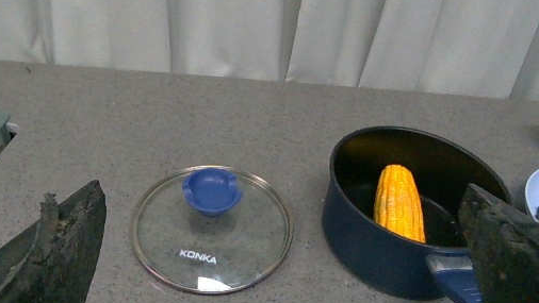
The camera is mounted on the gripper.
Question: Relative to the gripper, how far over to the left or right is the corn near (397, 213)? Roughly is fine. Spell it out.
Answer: fourteen centimetres right

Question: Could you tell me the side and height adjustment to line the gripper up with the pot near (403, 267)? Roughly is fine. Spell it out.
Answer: thirteen centimetres right; twenty-three centimetres down

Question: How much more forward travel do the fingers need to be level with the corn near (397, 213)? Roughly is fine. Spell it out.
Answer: twenty-three centimetres

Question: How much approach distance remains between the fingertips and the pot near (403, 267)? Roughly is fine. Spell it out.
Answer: seventeen centimetres

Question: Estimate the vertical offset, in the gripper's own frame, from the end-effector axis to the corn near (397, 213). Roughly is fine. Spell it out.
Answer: twenty-two centimetres down

